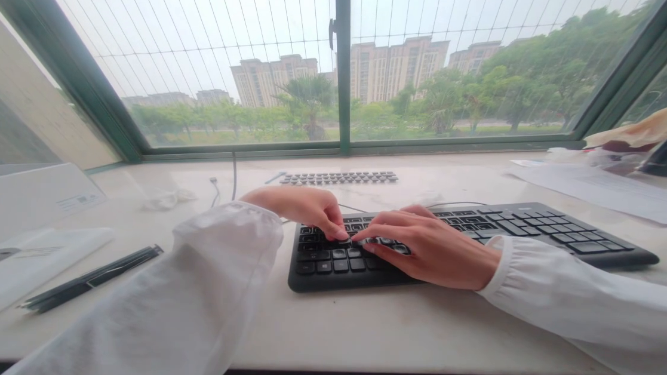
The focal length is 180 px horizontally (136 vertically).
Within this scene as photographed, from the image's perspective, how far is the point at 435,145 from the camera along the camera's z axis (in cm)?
78.6

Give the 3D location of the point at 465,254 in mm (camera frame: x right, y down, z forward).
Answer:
(122, 82, 169)

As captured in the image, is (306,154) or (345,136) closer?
(345,136)

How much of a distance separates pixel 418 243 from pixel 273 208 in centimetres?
15.2

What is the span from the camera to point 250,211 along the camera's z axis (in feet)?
0.540

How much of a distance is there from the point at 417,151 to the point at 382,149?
0.156 meters

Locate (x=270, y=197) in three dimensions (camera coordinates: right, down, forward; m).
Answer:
(-0.063, 0.013, 0.185)

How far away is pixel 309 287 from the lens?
0.190 metres

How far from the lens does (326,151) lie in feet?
2.579

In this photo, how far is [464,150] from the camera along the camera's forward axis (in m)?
0.800

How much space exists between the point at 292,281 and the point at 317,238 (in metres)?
0.078

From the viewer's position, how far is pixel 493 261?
16.5cm

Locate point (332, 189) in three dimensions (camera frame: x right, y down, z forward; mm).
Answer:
(-3, 7, 463)

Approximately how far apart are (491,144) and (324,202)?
0.905 m

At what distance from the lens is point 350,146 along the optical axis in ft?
2.515

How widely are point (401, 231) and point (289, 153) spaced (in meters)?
0.793

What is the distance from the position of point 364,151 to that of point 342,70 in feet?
1.155

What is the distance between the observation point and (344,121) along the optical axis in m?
0.682

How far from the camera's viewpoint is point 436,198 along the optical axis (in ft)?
1.090
